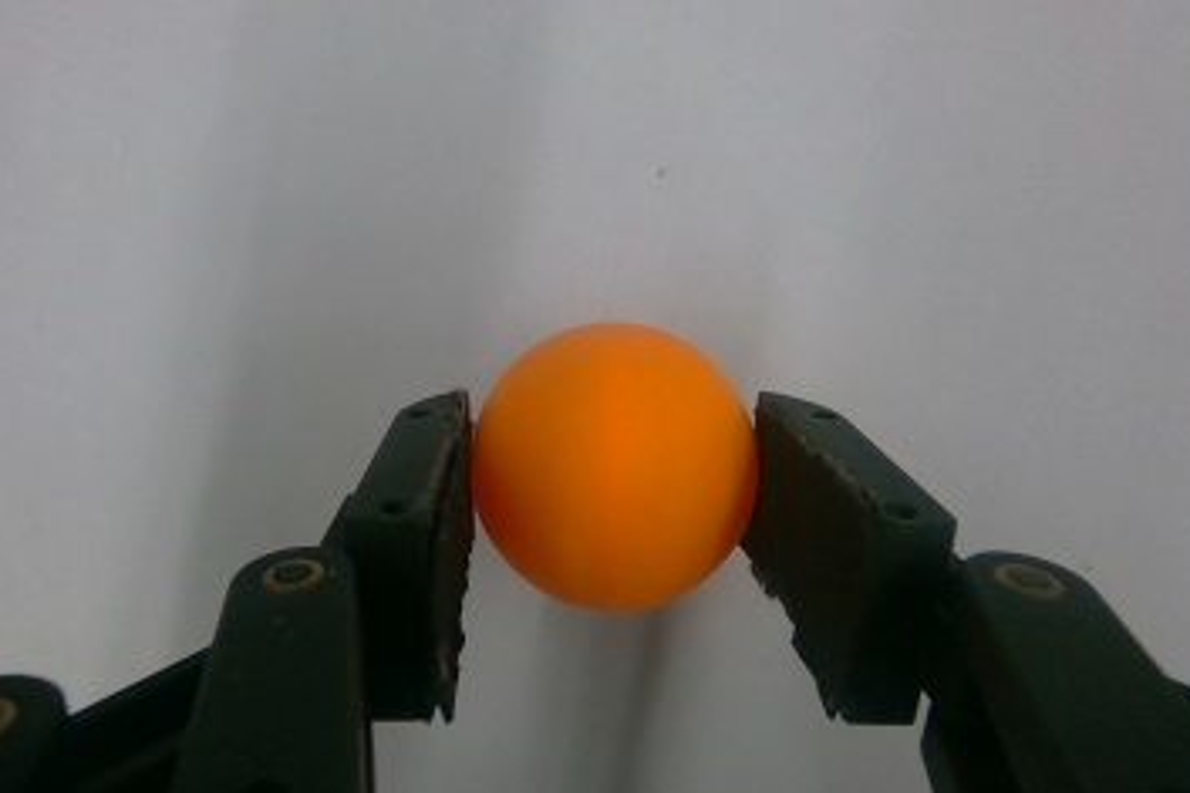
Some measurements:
gripper aperture needed for the orange ball?
a: 3.6 cm
b: 5.3 cm
c: 2.4 cm
d: 1.6 cm
-> a: 3.6 cm
From where this photo was taken, how far away is the orange ball?
a: 5.6 cm
b: 8.4 cm
-> b: 8.4 cm
